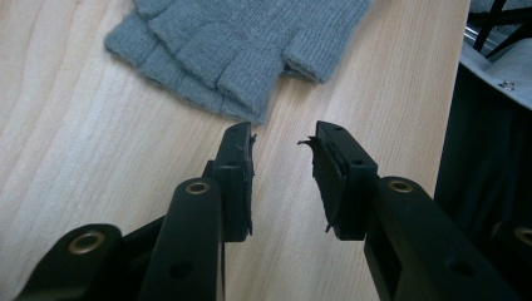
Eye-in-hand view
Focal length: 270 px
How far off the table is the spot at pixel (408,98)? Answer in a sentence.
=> Relative to the table, the height of the spot at pixel (408,98) is 0.0 inches.
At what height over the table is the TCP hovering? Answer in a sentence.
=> To bring its tips level with the table, the hand must descend 1.8 inches.
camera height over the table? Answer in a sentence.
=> The lens's height over the table is 5.8 inches.
